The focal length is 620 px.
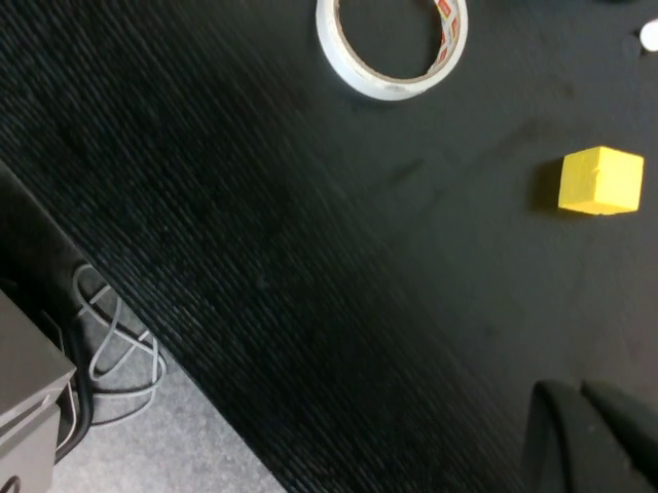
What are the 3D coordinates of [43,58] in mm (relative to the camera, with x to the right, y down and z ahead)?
(-146, -104, 331)

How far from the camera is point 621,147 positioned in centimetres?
46.4

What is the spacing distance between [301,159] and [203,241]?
0.258 ft

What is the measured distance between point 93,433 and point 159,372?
0.15 metres

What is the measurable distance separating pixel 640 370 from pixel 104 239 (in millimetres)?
388

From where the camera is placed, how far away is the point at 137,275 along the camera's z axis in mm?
344

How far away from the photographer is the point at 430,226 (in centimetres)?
40.8

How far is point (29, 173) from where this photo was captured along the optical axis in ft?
1.07

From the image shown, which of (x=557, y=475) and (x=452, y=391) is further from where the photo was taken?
(x=452, y=391)

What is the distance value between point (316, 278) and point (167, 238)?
92 mm

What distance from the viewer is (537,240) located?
43.6cm

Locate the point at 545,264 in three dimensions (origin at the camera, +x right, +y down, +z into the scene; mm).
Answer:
(158, 8, 438)

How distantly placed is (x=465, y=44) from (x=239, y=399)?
27.4 cm

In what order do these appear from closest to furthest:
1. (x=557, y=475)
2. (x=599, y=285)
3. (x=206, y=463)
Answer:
(x=557, y=475)
(x=599, y=285)
(x=206, y=463)

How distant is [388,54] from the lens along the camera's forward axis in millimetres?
403

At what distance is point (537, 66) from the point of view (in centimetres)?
43.9

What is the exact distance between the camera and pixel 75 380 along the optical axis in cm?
109.1

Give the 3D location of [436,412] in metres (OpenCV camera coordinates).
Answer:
(0.076, 0.104, 0.408)

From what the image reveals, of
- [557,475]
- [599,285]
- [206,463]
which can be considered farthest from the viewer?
[206,463]

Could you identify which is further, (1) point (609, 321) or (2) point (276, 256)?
(1) point (609, 321)

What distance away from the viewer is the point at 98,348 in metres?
1.10

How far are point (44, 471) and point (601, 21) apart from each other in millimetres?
1013

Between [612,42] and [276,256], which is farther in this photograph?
[612,42]
